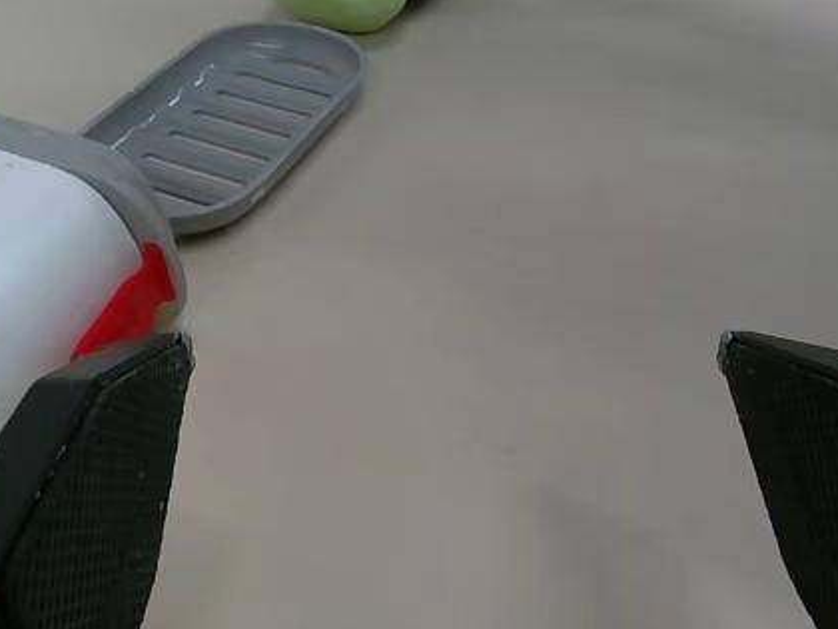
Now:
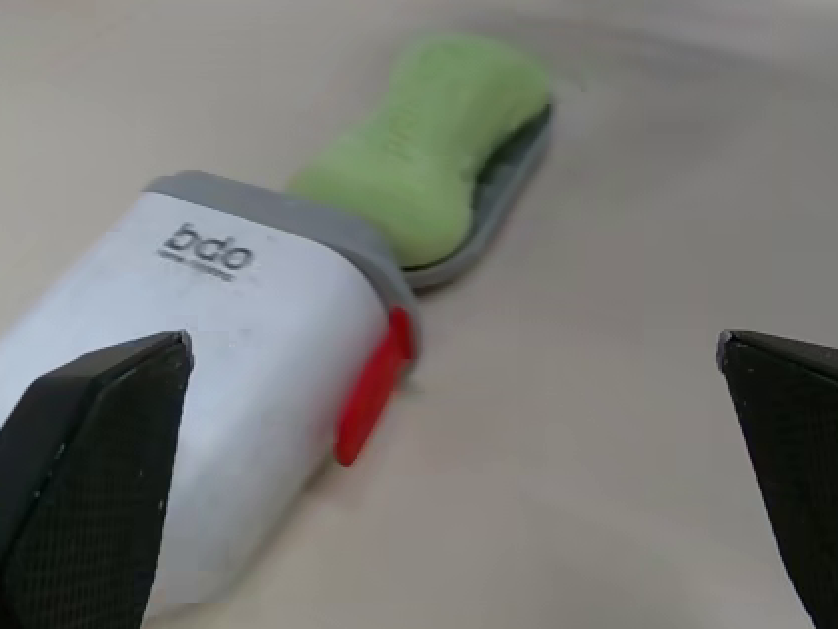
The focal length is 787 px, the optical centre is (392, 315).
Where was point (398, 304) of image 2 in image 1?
[151, 239]
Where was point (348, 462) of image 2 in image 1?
hidden
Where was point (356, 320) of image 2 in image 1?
[101, 252]
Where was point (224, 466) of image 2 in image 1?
out of view
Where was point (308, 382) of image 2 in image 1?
[36, 310]
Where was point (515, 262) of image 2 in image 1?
[306, 211]
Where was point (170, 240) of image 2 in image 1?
out of view
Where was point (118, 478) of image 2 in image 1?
on the gripper
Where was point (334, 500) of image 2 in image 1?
hidden
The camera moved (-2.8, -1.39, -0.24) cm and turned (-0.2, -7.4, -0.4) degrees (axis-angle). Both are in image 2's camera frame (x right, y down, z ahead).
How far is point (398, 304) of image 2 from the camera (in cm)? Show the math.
Match in image 1: (151, 239)
Lens distortion: small
With the camera's turn undone = (151, 239) rotated by (0.2, 7.4, 0.4) degrees = (259, 237)
Disparity in x = 259 − 398 = -139 px
Pixels from centre = 259 − 392 = -133 px
Depth = (focal length × move right − pixels from centre × move ahead) / disparity = (787 × (-2.8) − (-133) × (-0.24)) / (-139) = (-2203.6 − 31.92) / (-139) = -2235.52 / (-139) = 16.1 cm
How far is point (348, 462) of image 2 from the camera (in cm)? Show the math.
Match in image 1: hidden, so can't triangulate
Estimated depth ≈ 15.0 cm
